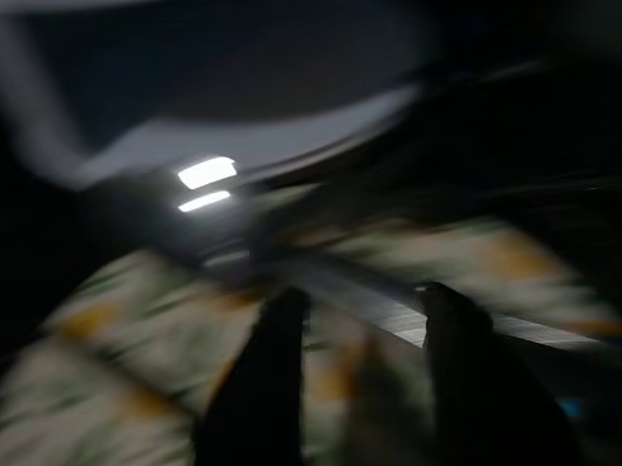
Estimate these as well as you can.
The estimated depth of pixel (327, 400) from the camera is six inches.
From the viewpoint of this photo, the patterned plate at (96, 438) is six inches away.
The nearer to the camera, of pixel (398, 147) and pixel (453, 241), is pixel (453, 241).
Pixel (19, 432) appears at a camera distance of six inches.
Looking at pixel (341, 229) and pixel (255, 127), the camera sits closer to pixel (341, 229).
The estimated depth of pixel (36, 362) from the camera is seven inches.
